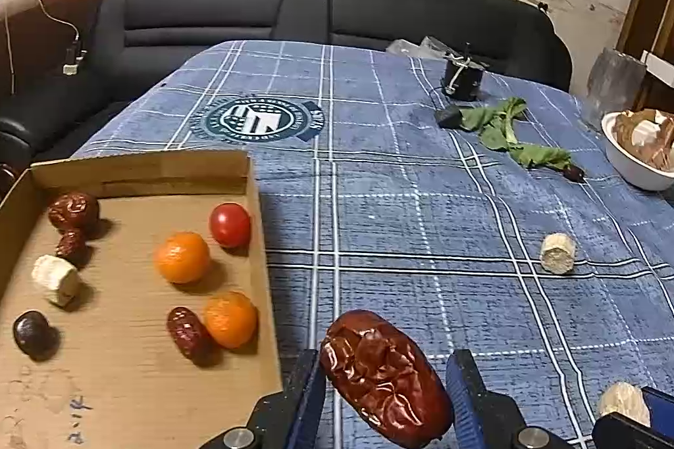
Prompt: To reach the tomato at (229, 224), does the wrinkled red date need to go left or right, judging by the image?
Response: left

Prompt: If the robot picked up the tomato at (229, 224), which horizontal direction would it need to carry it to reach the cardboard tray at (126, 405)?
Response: left

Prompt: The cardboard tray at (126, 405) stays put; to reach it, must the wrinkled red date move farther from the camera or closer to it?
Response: farther

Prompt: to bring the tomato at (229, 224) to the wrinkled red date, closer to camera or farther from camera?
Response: closer

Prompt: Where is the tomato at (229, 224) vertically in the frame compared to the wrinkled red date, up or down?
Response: up

